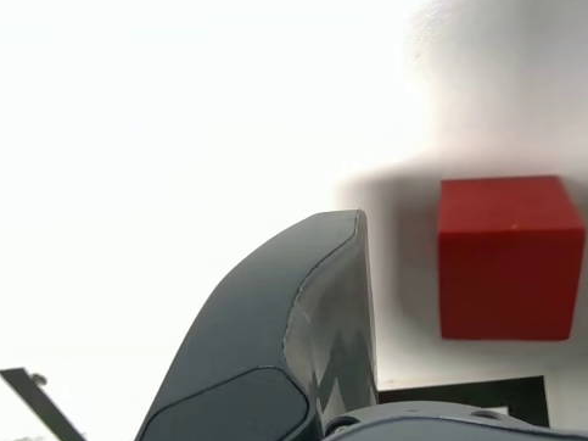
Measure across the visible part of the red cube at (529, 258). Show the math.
Physical size ≈ 3.9 cm
Endpoints: (438, 258), (582, 258)
Size in the image = 582 - 438 = 144 px
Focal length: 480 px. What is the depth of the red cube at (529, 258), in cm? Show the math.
Distance from the camera = focal length × physical size / size in the image = 480 × 3.9 / 144 = 13.0 cm
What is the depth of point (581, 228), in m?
0.126
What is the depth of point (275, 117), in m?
0.165
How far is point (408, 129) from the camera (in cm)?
16.0
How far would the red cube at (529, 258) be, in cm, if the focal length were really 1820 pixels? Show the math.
Distance from the camera = focal length × physical size / size in the image = 1820 × 3.9 / 144 = 49.3 cm
